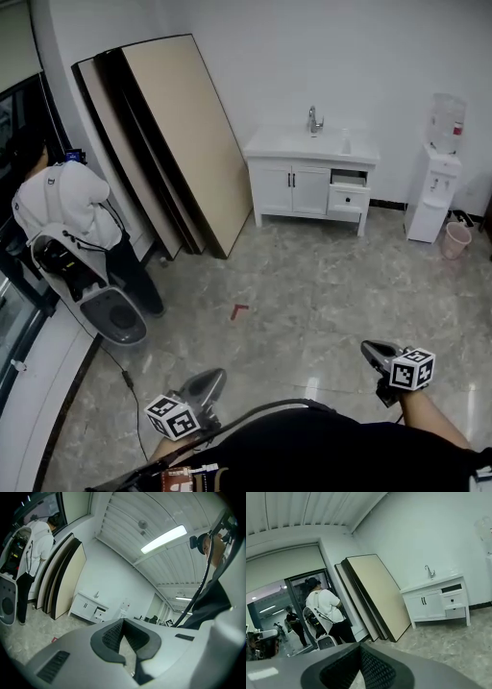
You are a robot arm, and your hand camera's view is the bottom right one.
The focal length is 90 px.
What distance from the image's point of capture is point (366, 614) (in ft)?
6.29

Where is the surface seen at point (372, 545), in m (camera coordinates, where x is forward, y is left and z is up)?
(2.349, -0.098, 1.195)

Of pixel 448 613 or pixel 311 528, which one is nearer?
pixel 448 613

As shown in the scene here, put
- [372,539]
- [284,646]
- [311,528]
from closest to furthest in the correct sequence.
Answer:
[284,646] → [311,528] → [372,539]

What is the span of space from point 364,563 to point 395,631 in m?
1.50

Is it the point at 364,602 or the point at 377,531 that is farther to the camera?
the point at 377,531

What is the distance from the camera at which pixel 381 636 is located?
5.851ft

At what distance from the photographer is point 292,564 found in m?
1.60

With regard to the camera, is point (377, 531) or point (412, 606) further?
point (377, 531)

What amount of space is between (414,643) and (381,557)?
199.1cm

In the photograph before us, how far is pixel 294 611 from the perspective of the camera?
1505 mm

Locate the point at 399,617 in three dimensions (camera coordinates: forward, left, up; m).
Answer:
(1.788, -0.618, -0.544)

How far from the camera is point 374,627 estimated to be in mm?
1912

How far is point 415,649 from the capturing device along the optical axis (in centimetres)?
115.6

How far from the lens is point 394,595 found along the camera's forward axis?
78.63 inches

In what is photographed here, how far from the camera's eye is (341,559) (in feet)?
6.98

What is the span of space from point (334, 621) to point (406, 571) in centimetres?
175.0

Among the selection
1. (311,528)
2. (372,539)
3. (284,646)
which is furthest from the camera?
(372,539)

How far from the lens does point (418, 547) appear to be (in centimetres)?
164.8

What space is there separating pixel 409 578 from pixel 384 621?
1085mm

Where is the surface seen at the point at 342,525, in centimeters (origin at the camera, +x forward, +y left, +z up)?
(231.6, 71.2, 185.9)

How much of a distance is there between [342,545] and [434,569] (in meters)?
2.19

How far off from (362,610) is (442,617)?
57.47 inches
